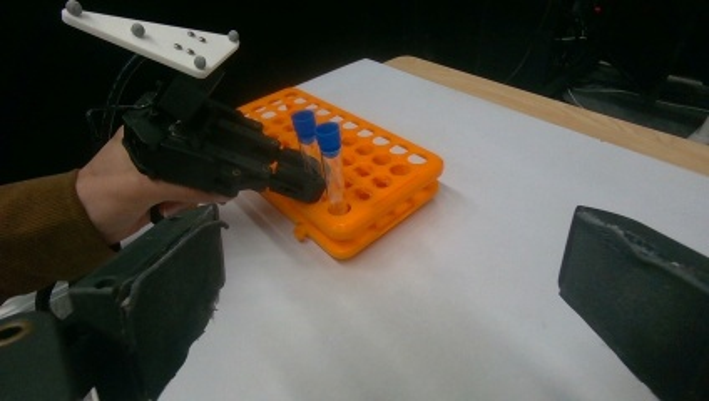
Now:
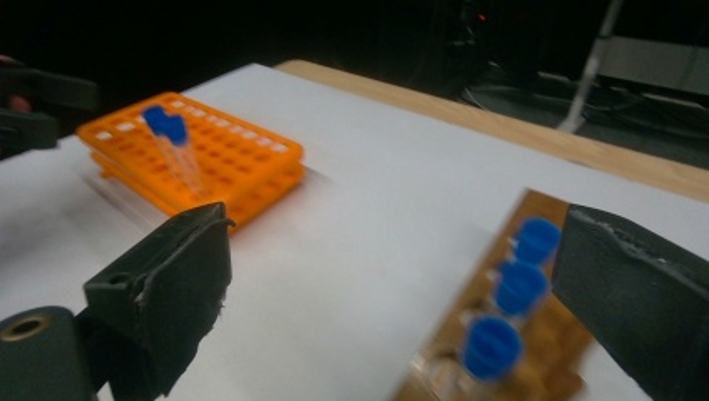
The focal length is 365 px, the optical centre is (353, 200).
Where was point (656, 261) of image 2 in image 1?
on the gripper
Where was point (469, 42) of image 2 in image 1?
[579, 38]
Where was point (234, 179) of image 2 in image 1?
[371, 193]
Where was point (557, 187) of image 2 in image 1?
out of view
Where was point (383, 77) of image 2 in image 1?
[479, 74]
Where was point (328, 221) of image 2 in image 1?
[468, 248]
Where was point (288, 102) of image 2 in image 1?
[406, 103]
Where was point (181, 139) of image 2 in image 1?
[334, 151]
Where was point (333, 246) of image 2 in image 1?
[477, 280]
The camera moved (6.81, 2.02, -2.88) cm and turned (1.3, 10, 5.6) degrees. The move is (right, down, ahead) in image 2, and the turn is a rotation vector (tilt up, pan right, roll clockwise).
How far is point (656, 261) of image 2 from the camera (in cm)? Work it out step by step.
Match in image 1: it moves with the camera, so can't triangulate
Estimated depth ≈ 6.4 cm
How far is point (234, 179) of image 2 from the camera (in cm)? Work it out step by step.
Match in image 1: (371, 193)
Lens distortion: small
With the camera's turn undone = (371, 193) rotated by (-1.3, -10, -5.6) degrees = (307, 203)
Disparity in x = 307 - 234 = 73 px
Pixels from centre = 307 - 353 = -46 px
Depth = (focal length · move right - pixels from centre · move ahead) / disparity = (365 · 6.81 - (-46) · (-2.88)) / 73 = (2485.65 - 132.48) / 73 = 2353.17 / 73 = 32.2 cm
